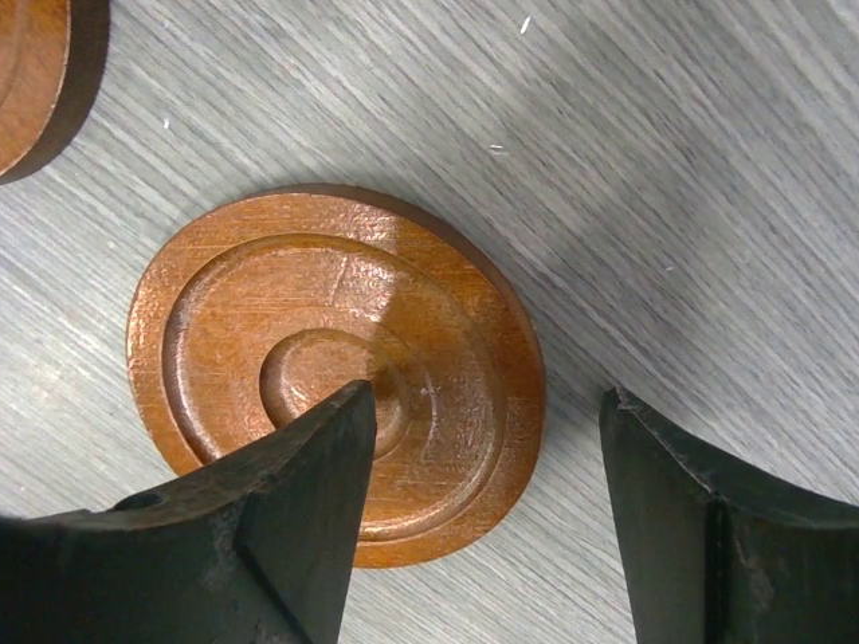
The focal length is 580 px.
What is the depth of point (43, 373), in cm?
16.8
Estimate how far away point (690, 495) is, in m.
0.083
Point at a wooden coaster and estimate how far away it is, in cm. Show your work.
Position in the image: (317, 289)
Endpoints: (150, 265), (535, 461)
Apparent size = sqrt((535 - 150)**2 + (461 - 265)**2) = 432 px
Actual size ~ 10.7 cm
Distance = focal length * actual size / apparent size = 580 * 10.7 / 432 = 14.4 cm
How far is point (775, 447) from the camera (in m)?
0.151
